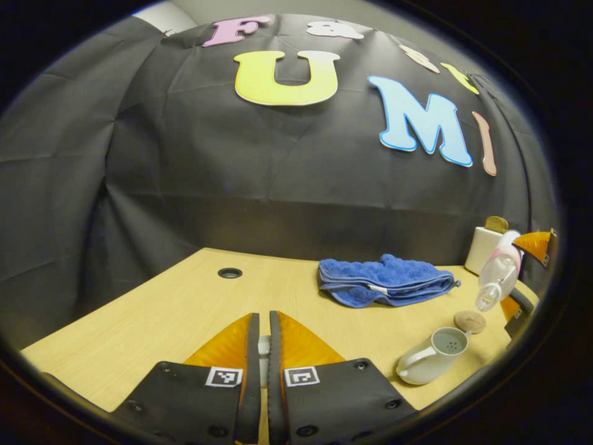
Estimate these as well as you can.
Between the spot at (x=330, y=148) and the spot at (x=227, y=279), what's closest to the camera? Tell me briefly.
Answer: the spot at (x=227, y=279)
Looking at this photo, what's the depth of the spot at (x=362, y=277)? Tell me briefly.
Answer: 377 mm or so.
I need to know which of the spot at (x=408, y=248) and the spot at (x=403, y=292) is farther from the camera. Answer in a sentence.
Answer: I'd go with the spot at (x=408, y=248).
